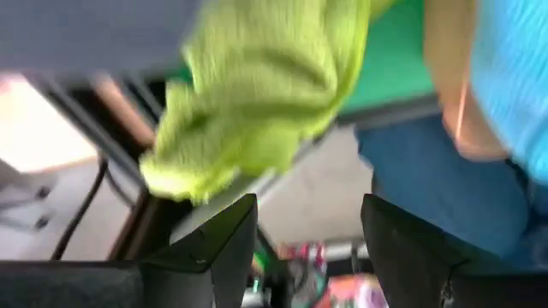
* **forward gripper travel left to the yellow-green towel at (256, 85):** 20 mm
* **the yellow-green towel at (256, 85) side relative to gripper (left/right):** Left
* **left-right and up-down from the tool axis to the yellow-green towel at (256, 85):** 18 mm left, then 44 mm up
